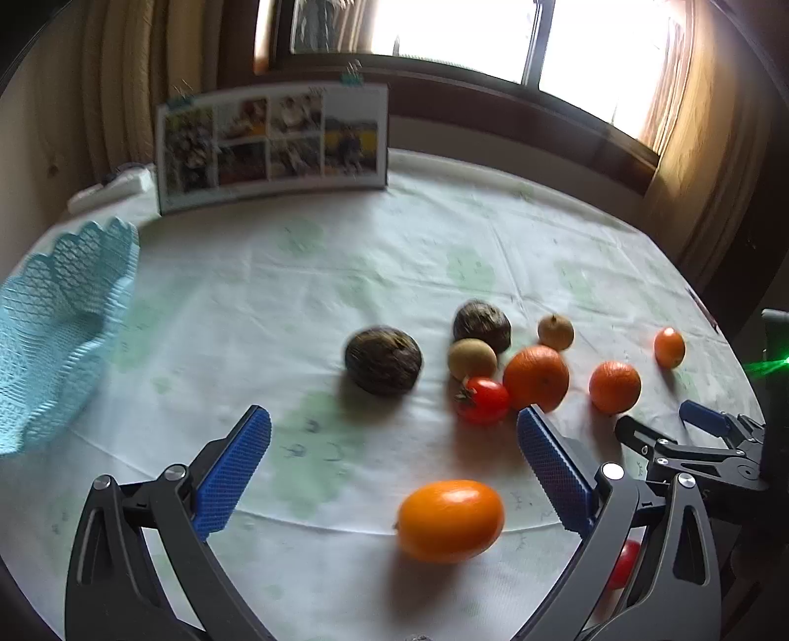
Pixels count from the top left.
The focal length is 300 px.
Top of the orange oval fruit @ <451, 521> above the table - 3.4 centimetres
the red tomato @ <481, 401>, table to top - 2.2 centimetres
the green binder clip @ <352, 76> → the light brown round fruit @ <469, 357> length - 34.7 centimetres
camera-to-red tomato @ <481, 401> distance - 14.1 centimetres
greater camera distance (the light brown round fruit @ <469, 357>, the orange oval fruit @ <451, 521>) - The light brown round fruit
